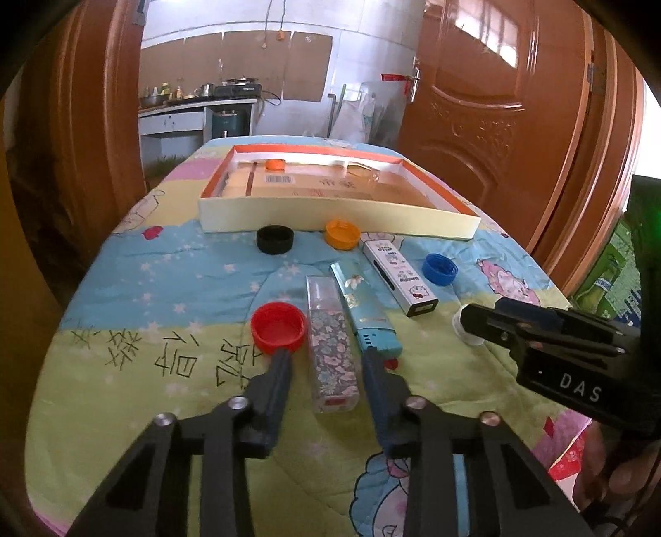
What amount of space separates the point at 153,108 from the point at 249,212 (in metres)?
1.775

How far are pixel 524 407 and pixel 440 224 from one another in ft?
0.653

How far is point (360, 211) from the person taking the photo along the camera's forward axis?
22.3cm

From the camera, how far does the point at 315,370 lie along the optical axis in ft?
0.363

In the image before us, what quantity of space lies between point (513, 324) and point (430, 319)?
0.062 m

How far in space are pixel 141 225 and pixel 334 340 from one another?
223 millimetres

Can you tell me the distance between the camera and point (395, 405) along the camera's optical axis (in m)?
0.078

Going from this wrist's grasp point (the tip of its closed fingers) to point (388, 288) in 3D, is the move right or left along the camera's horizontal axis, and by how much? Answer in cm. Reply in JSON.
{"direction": "right", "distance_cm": 4.4}

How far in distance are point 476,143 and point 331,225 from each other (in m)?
0.737

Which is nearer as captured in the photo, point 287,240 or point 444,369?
point 444,369

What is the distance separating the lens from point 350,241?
0.209 metres

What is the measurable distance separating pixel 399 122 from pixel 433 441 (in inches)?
71.43

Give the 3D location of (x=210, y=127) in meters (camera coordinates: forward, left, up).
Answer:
(1.349, 0.814, 1.116)

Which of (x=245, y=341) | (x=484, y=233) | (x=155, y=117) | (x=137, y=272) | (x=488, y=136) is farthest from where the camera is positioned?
(x=155, y=117)

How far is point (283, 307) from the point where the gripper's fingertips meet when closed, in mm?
36

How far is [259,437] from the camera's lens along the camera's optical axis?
6.5cm

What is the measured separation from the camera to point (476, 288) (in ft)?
0.664

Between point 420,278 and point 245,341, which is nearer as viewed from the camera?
point 245,341

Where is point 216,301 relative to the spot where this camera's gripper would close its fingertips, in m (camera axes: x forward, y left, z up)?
(0.019, 0.071, 0.027)

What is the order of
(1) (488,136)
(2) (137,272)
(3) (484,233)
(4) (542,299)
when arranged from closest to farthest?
(2) (137,272), (4) (542,299), (3) (484,233), (1) (488,136)

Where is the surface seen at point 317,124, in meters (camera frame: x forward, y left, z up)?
(1.809, 0.095, 1.375)

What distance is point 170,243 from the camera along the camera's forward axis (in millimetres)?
184

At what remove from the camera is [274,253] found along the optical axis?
19.4cm

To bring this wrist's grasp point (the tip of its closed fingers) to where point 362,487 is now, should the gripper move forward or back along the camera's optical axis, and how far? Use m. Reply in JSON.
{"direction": "back", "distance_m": 0.045}

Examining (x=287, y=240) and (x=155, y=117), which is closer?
(x=287, y=240)

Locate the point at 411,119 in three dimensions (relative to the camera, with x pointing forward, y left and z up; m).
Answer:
(0.916, -0.373, 0.762)

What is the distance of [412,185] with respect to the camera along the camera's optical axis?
15.04 inches
